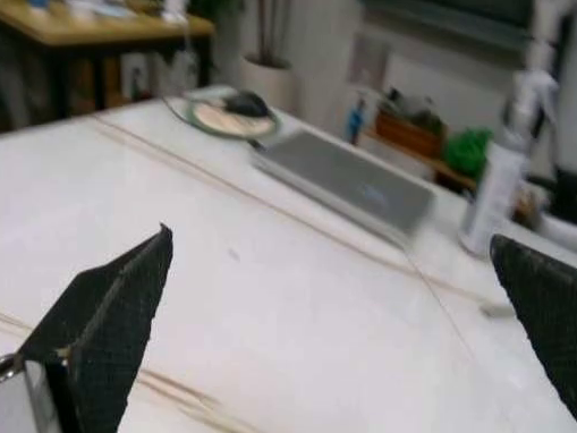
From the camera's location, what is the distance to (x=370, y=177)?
0.702 metres

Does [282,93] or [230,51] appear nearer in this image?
[282,93]

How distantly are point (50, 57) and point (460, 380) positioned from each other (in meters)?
1.379

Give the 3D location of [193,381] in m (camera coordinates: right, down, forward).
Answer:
(-0.090, 0.117, 0.344)

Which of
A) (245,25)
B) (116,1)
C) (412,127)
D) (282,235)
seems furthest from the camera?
(245,25)

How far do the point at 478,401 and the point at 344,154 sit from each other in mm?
462

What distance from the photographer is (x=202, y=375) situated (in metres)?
0.350

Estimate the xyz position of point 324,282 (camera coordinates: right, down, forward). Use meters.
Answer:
(0.048, 0.066, 0.482)

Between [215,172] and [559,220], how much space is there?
0.688 metres

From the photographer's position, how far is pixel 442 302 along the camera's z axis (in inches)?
19.39

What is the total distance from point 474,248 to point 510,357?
0.568ft

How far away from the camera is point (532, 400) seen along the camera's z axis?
1.284ft

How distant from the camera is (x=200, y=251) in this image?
488 millimetres

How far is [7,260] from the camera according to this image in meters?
0.421

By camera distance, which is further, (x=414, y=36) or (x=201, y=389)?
(x=414, y=36)

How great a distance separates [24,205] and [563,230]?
0.939m

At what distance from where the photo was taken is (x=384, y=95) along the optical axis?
221.7 cm

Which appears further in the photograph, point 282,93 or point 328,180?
point 282,93

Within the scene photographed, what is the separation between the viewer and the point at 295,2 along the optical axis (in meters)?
2.698

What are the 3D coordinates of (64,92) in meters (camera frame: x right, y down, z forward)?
(-0.774, -0.320, 1.279)

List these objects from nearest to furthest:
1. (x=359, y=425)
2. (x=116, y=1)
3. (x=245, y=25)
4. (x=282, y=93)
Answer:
1. (x=359, y=425)
2. (x=116, y=1)
3. (x=282, y=93)
4. (x=245, y=25)

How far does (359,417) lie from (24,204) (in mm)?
480

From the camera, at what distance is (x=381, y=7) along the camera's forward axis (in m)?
2.227
